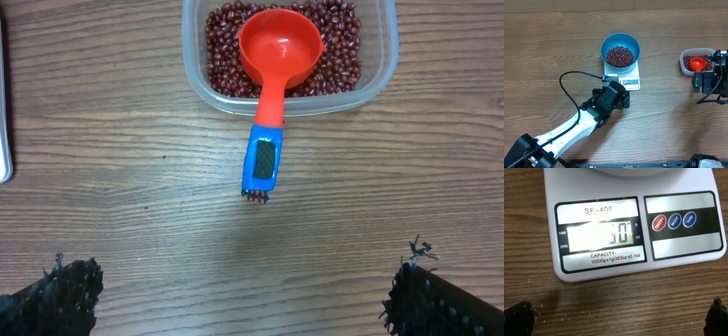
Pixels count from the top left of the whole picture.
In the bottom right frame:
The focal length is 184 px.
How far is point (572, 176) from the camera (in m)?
0.150
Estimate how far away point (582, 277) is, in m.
0.143
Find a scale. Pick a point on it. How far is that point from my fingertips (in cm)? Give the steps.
Where the fingertips would meet: at (622, 312), depth: about 9.5 cm
Scale: at (550, 179), depth: about 14.8 cm
Forward = object depth - fingertip depth = 14.8 - 9.5 = 5.3 cm
Right of the fingertips: about -5.9 cm
Down from the fingertips: about -8.9 cm
Total distance = sqrt(forward^2 + right^2 + down^2) = sqrt(5.3^2 + (-5.9)^2 + (-8.9)^2) = 11.9 cm
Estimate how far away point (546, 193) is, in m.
0.147
